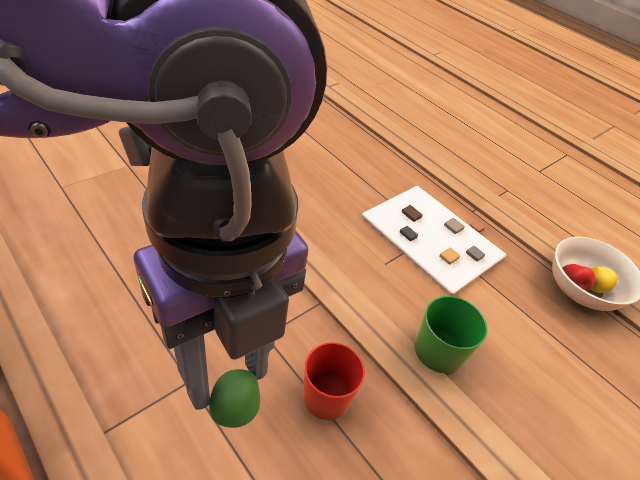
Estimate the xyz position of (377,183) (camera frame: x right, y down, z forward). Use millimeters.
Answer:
(104, -102, 860)

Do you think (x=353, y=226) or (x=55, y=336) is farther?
(x=353, y=226)

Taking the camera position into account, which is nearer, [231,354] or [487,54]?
[231,354]

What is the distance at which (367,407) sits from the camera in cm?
56.6

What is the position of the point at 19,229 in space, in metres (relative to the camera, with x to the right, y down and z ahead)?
(-0.432, -0.015, 0.685)

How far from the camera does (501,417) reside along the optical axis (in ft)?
1.898

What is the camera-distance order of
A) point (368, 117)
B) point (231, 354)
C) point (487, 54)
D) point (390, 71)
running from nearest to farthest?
point (231, 354), point (368, 117), point (390, 71), point (487, 54)

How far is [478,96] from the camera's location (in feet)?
3.723

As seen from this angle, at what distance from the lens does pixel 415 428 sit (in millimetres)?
556

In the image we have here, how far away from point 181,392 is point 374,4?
1.318 m

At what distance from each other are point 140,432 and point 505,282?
1.788 feet

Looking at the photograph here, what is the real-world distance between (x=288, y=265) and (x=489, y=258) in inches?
22.78

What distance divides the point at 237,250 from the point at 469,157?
2.768 ft

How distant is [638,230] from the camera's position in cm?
86.1

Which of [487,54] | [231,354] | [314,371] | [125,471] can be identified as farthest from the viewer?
[487,54]

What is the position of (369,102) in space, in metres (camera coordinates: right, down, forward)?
(0.109, -0.304, 1.053)

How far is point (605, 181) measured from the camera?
3.134ft

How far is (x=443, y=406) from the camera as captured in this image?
22.46 inches

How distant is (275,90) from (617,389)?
0.675 m

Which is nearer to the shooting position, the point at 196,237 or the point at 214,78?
the point at 214,78

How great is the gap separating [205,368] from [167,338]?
0.071m

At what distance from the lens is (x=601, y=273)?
71.3 centimetres

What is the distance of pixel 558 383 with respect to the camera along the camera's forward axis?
62.1 cm
